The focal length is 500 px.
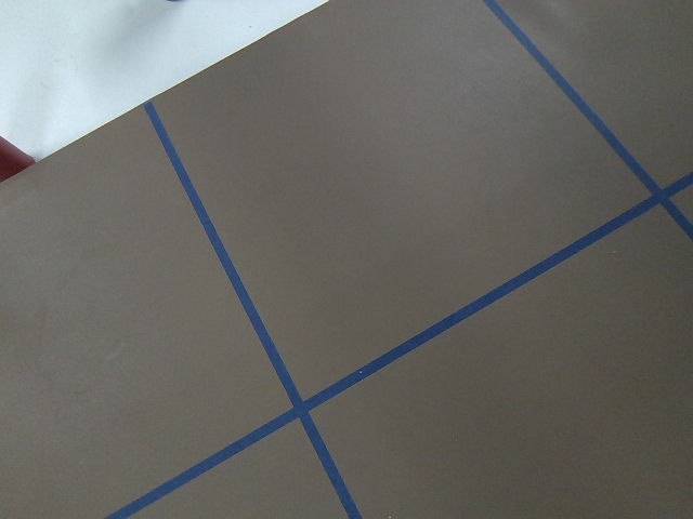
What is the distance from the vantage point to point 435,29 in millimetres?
571

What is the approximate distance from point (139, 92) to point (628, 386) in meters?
0.693

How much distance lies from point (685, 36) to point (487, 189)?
0.276 metres

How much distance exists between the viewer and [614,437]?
43.2 centimetres

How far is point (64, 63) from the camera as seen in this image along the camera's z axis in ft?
2.419

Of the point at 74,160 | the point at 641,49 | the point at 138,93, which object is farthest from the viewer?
the point at 138,93

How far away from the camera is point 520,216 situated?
0.497 metres

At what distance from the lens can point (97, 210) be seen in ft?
1.825

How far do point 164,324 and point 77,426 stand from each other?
0.126 m

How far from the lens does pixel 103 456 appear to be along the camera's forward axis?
18.83 inches

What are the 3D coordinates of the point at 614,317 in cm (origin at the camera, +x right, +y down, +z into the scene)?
(24.4, 5.0, 46.0)

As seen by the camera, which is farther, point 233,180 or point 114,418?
point 233,180

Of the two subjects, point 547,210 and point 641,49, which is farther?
point 641,49

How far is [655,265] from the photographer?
1.538 ft

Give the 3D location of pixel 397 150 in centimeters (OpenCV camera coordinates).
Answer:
(5.4, -11.8, 53.3)

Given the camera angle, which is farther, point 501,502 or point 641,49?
point 641,49

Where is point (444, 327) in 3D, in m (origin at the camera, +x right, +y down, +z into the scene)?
(0.092, 0.061, 0.476)

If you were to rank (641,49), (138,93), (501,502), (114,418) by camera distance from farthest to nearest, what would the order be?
1. (138,93)
2. (641,49)
3. (114,418)
4. (501,502)

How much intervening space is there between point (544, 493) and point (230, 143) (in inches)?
18.25

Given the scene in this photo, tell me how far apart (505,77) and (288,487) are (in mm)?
469

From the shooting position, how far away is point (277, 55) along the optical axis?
58.6 centimetres

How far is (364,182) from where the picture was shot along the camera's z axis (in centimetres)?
52.7

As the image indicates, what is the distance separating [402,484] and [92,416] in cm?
30.4
